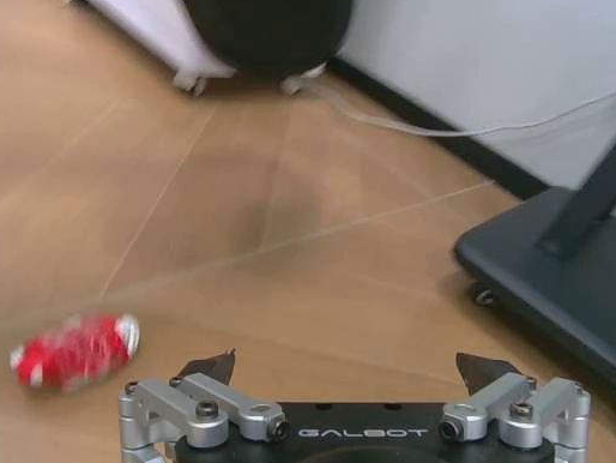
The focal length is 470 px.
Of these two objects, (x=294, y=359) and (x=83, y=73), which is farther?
(x=83, y=73)

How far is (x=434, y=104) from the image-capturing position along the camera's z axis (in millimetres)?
1039

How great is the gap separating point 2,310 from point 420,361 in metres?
0.42

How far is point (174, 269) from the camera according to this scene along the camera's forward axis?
21.14 inches

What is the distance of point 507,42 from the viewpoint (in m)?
0.90

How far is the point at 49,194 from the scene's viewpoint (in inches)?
22.97

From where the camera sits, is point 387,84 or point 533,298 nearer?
point 533,298

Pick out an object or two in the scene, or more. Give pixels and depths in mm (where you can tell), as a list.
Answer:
- can [74, 349]: 379 mm
- white cable [428, 132]

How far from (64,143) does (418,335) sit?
0.55 m

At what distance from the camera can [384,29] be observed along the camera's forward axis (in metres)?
1.09

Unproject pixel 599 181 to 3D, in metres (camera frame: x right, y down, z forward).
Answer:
(0.370, -0.063, 0.584)

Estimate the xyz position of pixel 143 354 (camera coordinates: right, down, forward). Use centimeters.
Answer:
(-15.2, 11.4, 43.3)

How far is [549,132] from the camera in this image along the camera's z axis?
2.909 ft

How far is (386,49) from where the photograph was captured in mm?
1092

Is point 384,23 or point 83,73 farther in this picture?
point 384,23

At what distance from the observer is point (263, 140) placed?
0.86 metres

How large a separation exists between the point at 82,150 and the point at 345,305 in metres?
0.43

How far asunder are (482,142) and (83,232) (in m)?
0.78
